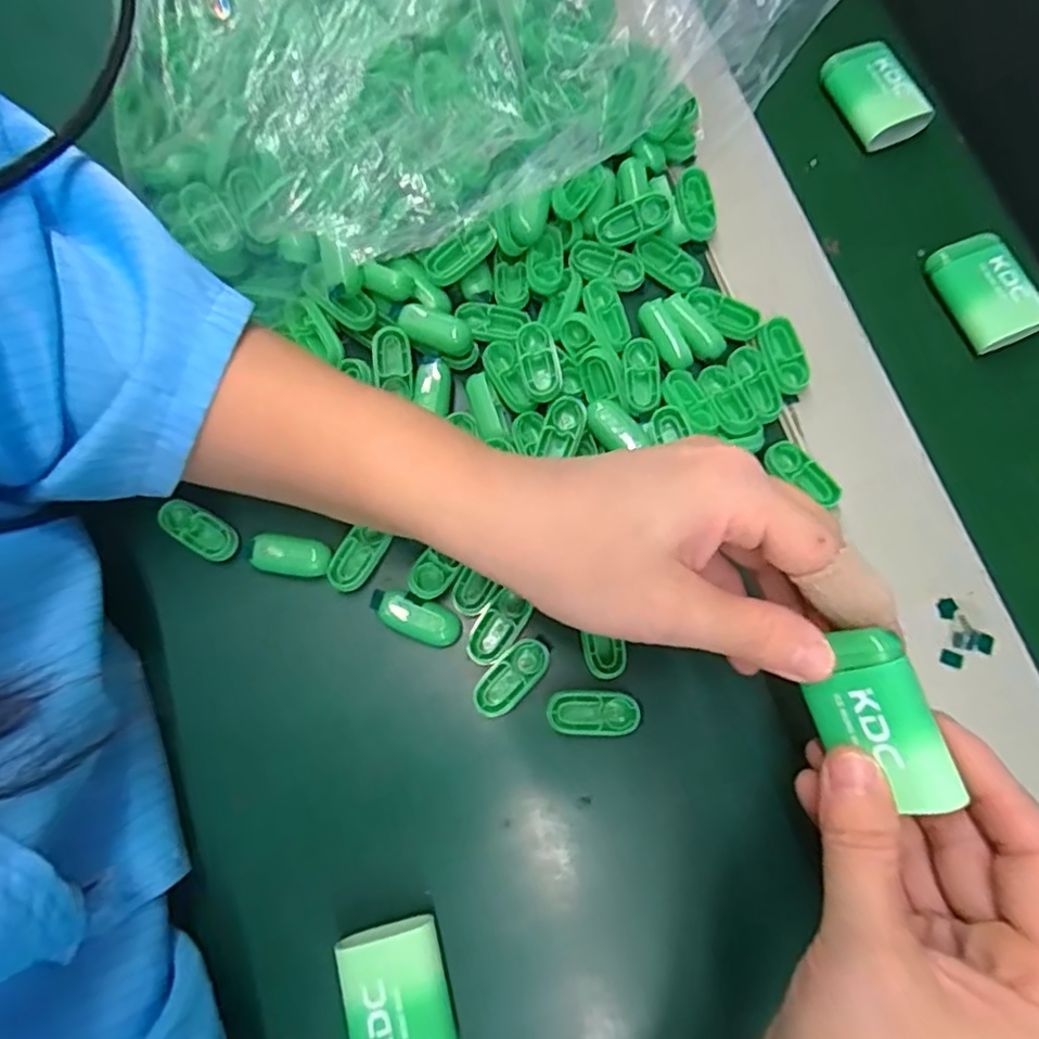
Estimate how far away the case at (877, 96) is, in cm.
32.7
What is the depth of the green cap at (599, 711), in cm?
25.0
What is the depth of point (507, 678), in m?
0.25
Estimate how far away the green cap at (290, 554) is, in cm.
26.6
